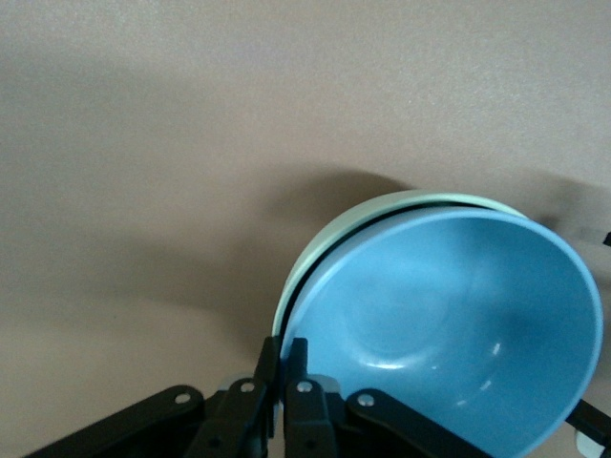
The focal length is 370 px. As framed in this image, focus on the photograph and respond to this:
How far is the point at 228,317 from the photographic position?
0.220 meters

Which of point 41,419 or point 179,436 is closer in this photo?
point 179,436

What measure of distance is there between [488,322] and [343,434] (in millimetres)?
112

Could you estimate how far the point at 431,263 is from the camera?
181 mm

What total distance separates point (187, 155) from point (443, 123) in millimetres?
132

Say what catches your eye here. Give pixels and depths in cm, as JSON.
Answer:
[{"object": "green bowl", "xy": [382, 202], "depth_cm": 15.7}, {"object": "blue bowl", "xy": [449, 334], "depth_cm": 19.4}]

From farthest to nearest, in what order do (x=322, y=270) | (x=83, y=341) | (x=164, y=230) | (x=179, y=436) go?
(x=83, y=341) → (x=164, y=230) → (x=322, y=270) → (x=179, y=436)

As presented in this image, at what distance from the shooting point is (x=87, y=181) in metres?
0.188

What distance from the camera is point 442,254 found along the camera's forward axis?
17.7cm

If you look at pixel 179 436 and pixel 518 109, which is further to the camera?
pixel 518 109

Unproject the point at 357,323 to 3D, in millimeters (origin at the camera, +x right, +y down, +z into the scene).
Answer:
(26, 48, 194)

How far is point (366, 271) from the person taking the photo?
183 millimetres

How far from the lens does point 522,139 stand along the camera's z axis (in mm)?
195

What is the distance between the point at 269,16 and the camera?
168 mm

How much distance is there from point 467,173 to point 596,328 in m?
0.093

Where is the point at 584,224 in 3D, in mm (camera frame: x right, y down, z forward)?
(161, -5, 214)

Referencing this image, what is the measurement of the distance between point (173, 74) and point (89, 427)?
0.486 feet

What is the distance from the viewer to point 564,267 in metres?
0.144
